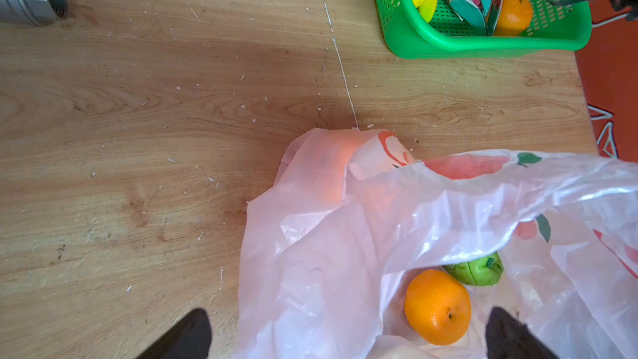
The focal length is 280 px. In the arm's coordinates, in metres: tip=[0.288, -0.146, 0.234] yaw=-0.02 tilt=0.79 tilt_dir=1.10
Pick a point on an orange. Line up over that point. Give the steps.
Orange: at (436, 296)
Spot straight below the gripper: (259, 263)
Offset right in the picture ≈ 0.160 m
Offset up in the picture ≈ -0.029 m
Picture right, in the arm's axes = (cos(yaw), sin(yaw)) = (cos(-0.02), sin(-0.02)) = (1.000, -0.020)
Picture up, in the arm's axes = (-sin(yaw), cos(yaw)) = (0.020, 1.000)
Move = offset right · picture right + offset up · picture up = 0.160 · (1.000, -0.020) + (-0.029) · (0.020, 1.000) = (0.159, -0.032) m
New position = tip + move = (0.288, -0.146) + (0.159, -0.032) = (0.447, -0.178) m
Length of the move = √(0.159² + (-0.032)²) = 0.162 m
Already lined up (within 0.02 m)? 0.162 ≥ 0.02, so no
